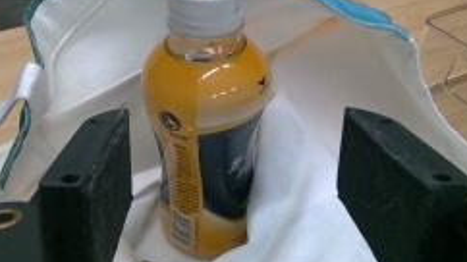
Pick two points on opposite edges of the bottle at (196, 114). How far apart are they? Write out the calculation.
True span ≈ 5.2 cm
Endpoints: (151, 121), (265, 104)
Span in the image = √((265 − 151)² + (121 − 104)²) = 115 px
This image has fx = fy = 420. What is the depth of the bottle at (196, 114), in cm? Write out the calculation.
Depth = focal length × true span ÷ span in the image = 420 × 5.2 ÷ 115 = 19.0 cm
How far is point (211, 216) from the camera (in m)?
0.23
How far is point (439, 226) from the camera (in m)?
0.07
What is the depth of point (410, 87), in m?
0.24
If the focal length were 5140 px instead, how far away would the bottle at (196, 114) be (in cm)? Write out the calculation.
Depth = focal length × true span ÷ span in the image = 5140 × 5.2 ÷ 115 = 232.4 cm
